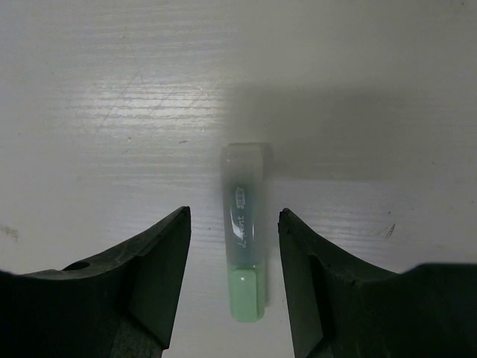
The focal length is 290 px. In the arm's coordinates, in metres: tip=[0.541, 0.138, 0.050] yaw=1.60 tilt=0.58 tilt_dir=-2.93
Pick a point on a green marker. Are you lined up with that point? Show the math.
Green marker: pixel (242, 159)
Going straight down, the gripper lands at: (238, 202)
Error right in the picture ≈ 0.002 m
Error up in the picture ≈ 0.024 m
Picture right, in the arm's axes = (cos(yaw), sin(yaw)) = (cos(1.60), sin(1.60)) = (-0.029, 1.000)
Picture up, in the arm's axes = (-sin(yaw), cos(yaw)) = (-1.000, -0.029)
Move = error right × picture right + error up × picture up = 0.002 × (-0.029, 1.000) + 0.024 × (-1.000, -0.029) = (-0.024, 0.001) m
Target = tip + move = (0.541, 0.138) + (-0.024, 0.001) = (0.517, 0.139) m
Length of the move = √((-0.024)² + 0.001²) = 0.024 m
Lined up (within 0.02 m)? 0.024 ≥ 0.02, so no
